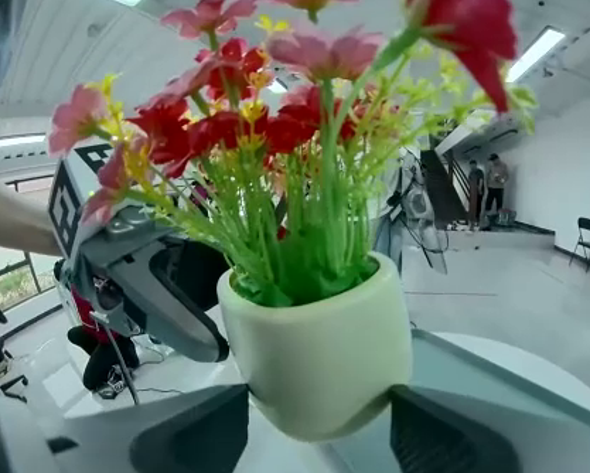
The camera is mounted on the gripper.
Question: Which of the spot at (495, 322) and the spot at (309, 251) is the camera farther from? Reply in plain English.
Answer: That's the spot at (495, 322).

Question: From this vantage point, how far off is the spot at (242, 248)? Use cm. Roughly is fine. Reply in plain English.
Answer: Somewhere near 8 cm.

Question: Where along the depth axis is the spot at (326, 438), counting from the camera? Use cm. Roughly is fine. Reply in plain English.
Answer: 7 cm from the camera.

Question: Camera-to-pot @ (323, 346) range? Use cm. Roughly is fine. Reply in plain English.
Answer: The depth is 7 cm.

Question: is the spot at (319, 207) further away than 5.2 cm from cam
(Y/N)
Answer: Y

